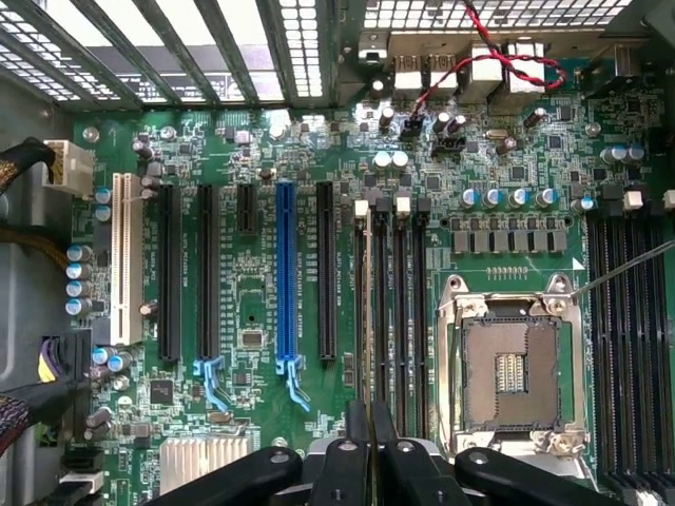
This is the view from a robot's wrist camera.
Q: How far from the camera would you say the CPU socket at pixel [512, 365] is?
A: 217 mm from the camera.
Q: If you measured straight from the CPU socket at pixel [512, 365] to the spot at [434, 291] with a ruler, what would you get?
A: My estimate is 56 mm.
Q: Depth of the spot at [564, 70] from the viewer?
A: About 216 mm.
